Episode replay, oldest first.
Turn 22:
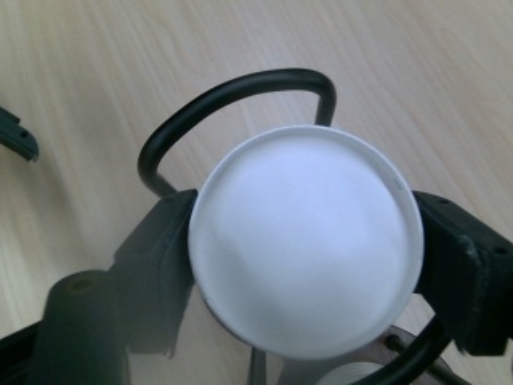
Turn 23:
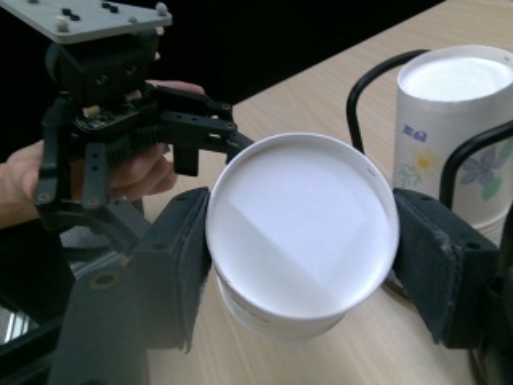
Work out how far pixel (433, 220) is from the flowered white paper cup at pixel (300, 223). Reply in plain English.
Straight-line distance, pixel (433, 220) to the flowered white paper cup at pixel (300, 223): 1.3 inches.
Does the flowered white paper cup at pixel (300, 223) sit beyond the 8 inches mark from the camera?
No.
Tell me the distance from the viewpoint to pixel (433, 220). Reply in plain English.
In this image, the depth of pixel (433, 220) is roughly 3.2 inches.
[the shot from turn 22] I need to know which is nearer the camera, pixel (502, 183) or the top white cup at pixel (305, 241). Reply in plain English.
Of pixel (502, 183) and the top white cup at pixel (305, 241), the shallower in depth is the top white cup at pixel (305, 241).
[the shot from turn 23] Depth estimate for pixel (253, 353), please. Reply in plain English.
Pixel (253, 353) lies at roughly 9.5 inches from the camera.
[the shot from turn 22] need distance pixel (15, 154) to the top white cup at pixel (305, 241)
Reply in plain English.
Measured point to point, pixel (15, 154) and the top white cup at pixel (305, 241) are 9.6 inches apart.
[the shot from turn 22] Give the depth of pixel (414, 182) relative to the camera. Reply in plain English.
Pixel (414, 182) lies at roughly 8.8 inches from the camera.
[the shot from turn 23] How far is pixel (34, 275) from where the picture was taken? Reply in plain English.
Pixel (34, 275) sits 16.5 inches from the camera.
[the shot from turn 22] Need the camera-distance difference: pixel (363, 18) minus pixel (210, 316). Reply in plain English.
The additional distance from the camera to pixel (363, 18), beyond pixel (210, 316), is 1.6 inches.
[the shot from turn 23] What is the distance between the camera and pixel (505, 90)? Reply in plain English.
Along the camera's viewing axis, pixel (505, 90) is 5.7 inches out.
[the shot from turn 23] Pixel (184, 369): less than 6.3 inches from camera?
No.
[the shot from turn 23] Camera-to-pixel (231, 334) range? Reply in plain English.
The range from the camera to pixel (231, 334) is 10.1 inches.
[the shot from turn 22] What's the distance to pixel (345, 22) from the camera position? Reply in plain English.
The depth of pixel (345, 22) is 9.9 inches.
